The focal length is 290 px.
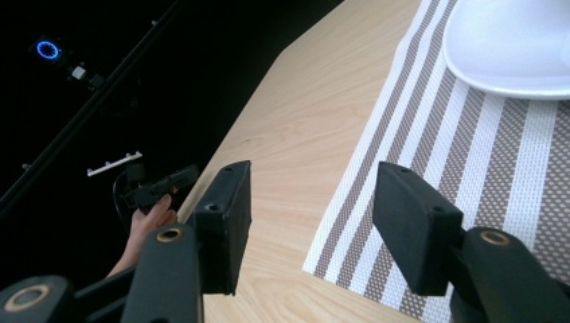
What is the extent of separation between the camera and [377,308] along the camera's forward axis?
0.476 ft

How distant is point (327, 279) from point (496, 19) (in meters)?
0.19

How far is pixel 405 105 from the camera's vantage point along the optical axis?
223 mm

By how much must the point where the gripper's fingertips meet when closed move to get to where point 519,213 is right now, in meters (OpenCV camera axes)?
(0.089, 0.015, 0.009)

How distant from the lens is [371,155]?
22.0cm

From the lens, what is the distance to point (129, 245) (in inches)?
18.97

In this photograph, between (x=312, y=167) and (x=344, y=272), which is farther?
(x=312, y=167)

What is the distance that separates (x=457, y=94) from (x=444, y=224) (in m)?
0.15

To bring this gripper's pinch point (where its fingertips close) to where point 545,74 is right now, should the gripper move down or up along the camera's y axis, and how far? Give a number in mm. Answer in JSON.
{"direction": "up", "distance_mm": 47}

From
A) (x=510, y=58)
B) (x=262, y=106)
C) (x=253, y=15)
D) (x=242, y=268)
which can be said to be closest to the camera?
(x=510, y=58)

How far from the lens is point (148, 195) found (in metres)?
0.48

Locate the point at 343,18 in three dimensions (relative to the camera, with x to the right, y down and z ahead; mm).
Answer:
(103, -251, 510)

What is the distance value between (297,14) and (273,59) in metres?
0.30

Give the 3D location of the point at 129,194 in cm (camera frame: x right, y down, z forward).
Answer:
(-25.6, 5.5, 48.1)

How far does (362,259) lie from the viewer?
170 millimetres

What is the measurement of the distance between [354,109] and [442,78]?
8.8 cm

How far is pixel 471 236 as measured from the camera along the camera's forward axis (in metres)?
0.07

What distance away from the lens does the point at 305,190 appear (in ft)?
0.87

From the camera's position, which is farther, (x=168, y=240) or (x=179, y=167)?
(x=179, y=167)

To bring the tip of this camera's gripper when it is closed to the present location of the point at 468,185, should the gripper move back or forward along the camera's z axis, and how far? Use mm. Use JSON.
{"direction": "forward", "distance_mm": 34}

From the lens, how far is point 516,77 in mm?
142

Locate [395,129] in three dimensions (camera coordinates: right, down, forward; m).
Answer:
(0.082, -0.023, 0.215)

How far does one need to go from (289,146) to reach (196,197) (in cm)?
30.3

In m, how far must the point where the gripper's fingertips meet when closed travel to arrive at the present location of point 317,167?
0.16

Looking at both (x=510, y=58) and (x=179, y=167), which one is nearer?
(x=510, y=58)

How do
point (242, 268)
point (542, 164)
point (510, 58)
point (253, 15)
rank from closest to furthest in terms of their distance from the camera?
point (542, 164)
point (510, 58)
point (242, 268)
point (253, 15)

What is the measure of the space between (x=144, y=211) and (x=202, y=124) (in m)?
0.85
